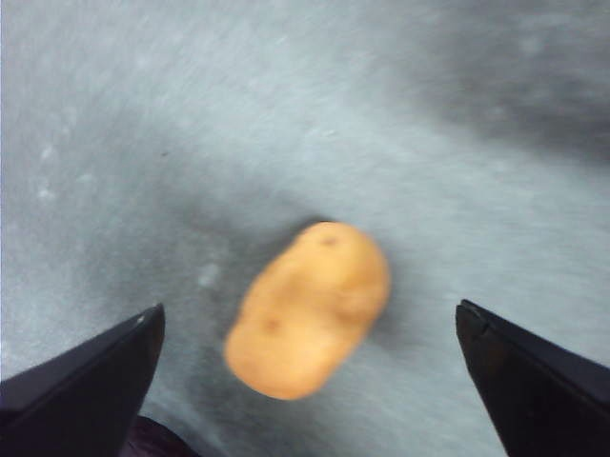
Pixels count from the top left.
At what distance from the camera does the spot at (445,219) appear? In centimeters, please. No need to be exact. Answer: Approximately 26 centimeters.
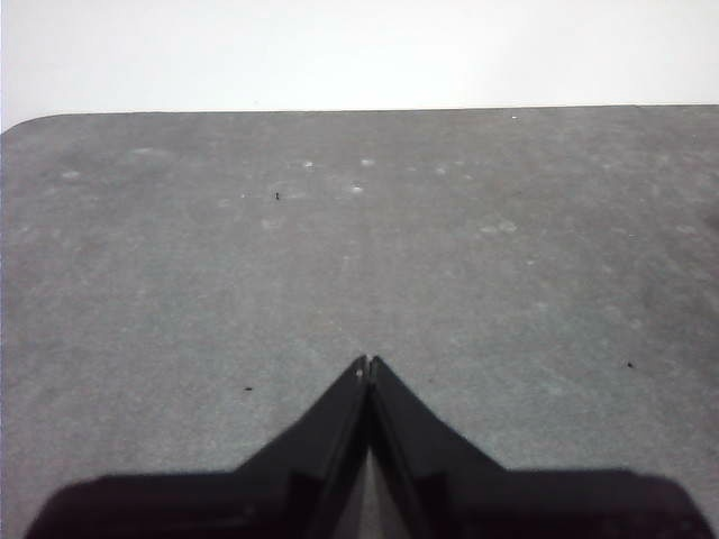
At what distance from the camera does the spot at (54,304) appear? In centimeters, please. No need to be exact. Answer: Approximately 34 centimeters.
